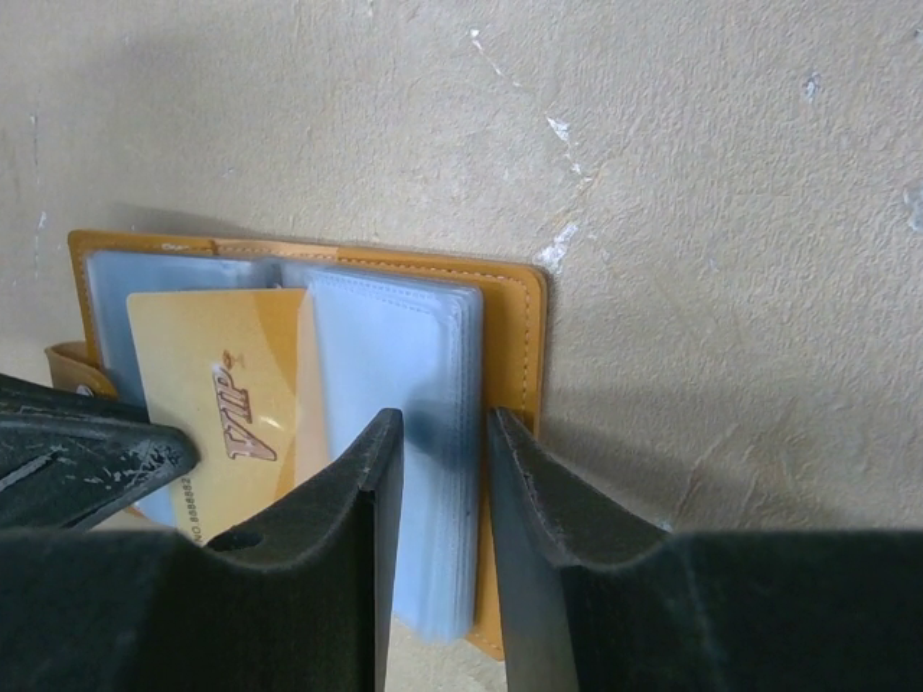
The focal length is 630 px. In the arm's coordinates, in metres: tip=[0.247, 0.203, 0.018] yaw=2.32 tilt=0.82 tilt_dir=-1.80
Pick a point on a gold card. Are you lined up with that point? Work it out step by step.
Gold card: pixel (217, 338)
Going straight down, the gripper lands at: (444, 420)
Gap right in the image ≈ -0.064 m
Gap up in the image ≈ 0.015 m
Image right, in the arm's axes = (cos(yaw), sin(yaw)) = (cos(2.32), sin(2.32)) = (-0.681, 0.732)
Image up, in the arm's axes = (-sin(yaw), cos(yaw)) = (-0.732, -0.681)
Move = gap right × image right + gap up × image up = -0.064 × (-0.681, 0.732) + 0.015 × (-0.732, -0.681) = (0.033, -0.057) m
Goal = tip + move = (0.247, 0.203) + (0.033, -0.057) = (0.280, 0.146) m
Length of the move = √(0.033² + (-0.057)²) = 0.066 m
Lined up (within 0.02 m)? 0.066 ≥ 0.02, so no
